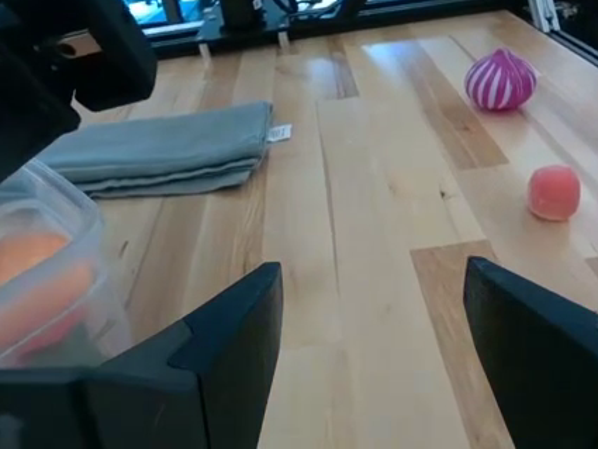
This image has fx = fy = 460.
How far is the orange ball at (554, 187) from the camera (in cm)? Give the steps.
Real size ≈ 3.2 cm
Edges: (554, 166), (554, 220)
Size in the image = 220 − 166 = 54 px
Distance from the camera = focal length × real size ÷ size in the image = 460 × 3.2 ÷ 54 = 27.3 cm
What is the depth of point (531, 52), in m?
0.496
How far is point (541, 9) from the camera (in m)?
0.545
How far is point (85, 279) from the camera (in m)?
0.185
